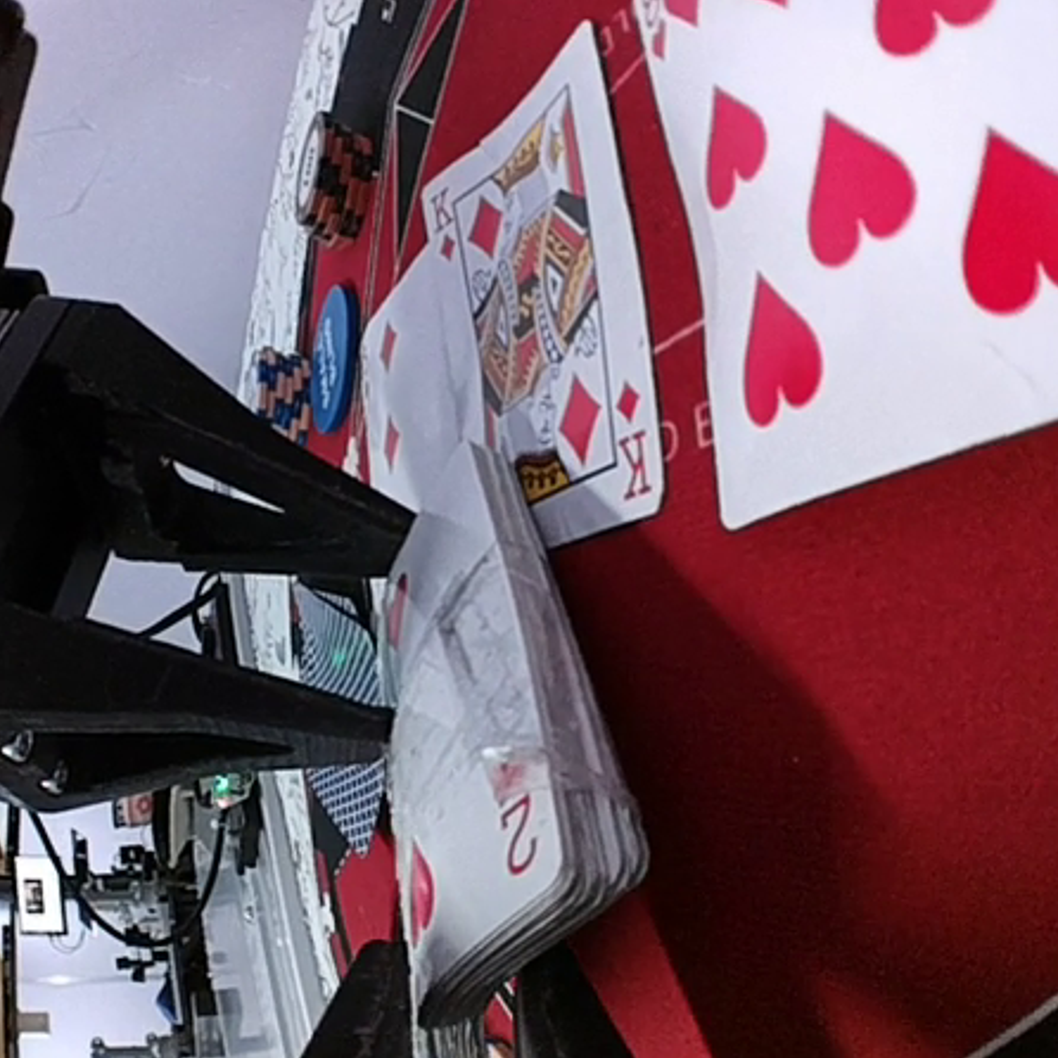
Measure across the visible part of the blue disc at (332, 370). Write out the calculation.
Real span ≈ 4.7 cm
Edge pixels: (324, 433), (343, 287)
Span in the image = √((343 − 324)² + (433 − 287)²) = 147 px
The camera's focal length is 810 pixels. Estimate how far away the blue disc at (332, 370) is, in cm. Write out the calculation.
Distance from the camera = focal length × real span ÷ span in the image = 810 × 4.7 ÷ 147 = 25.9 cm
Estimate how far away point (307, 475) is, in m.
0.148
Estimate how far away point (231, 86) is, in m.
0.451
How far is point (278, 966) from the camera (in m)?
0.378
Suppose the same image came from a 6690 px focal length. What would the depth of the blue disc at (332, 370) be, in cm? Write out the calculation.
Distance from the camera = focal length × real span ÷ span in the image = 6690 × 4.7 ÷ 147 = 213.9 cm
